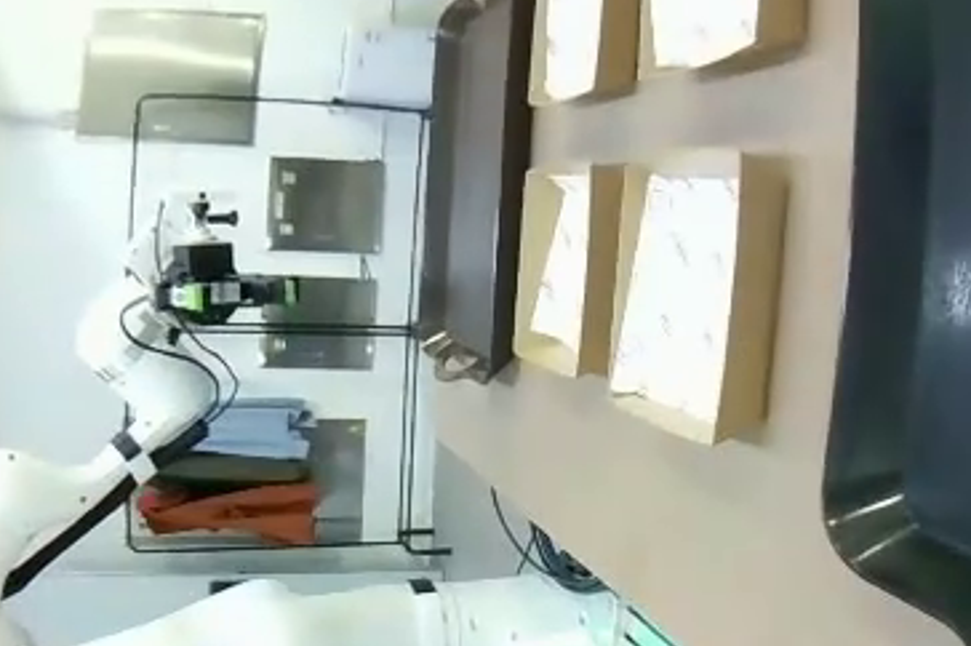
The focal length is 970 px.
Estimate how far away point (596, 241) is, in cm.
60.5
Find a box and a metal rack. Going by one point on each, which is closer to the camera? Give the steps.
Box: pixel (705, 214), depth ≈ 48.0 cm
Metal rack: pixel (420, 540), depth ≈ 435.6 cm
Depths: 48.0 < 435.6
Closer: box
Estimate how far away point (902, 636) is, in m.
0.364
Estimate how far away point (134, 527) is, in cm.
402.5
